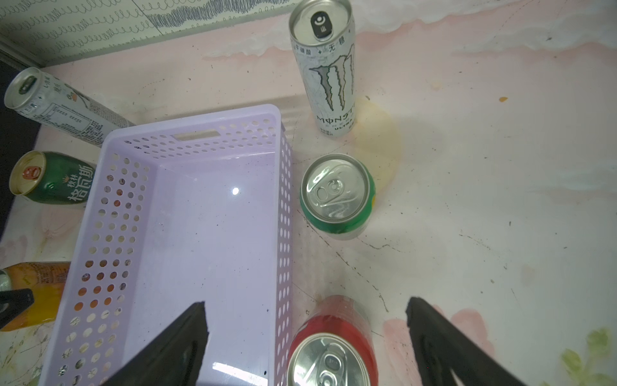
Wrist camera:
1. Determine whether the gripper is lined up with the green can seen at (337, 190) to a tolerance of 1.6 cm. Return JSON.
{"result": false}
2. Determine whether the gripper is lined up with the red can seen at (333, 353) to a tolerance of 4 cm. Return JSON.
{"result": false}
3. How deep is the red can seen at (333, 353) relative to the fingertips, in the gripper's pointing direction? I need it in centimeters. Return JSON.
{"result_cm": 2.1}
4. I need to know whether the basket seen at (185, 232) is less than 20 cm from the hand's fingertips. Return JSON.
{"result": false}
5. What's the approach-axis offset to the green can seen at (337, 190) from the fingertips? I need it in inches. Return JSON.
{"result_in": 3.6}
